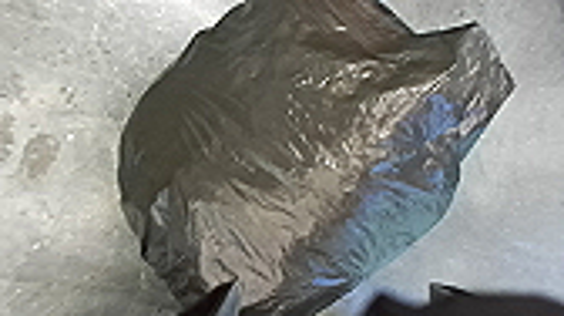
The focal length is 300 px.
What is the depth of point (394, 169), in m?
0.205
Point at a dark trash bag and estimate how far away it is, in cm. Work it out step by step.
Position in the image: (303, 129)
Endpoints: (146, 254), (459, 28)
Size in the image = sqrt((459 - 146)**2 + (254 - 28)**2) = 386 px
Actual size ~ 26.4 cm
Depth = focal length * actual size / size in the image = 300 * 26.4 / 386 = 20.5 cm
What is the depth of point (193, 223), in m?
0.201
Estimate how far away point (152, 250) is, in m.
0.222
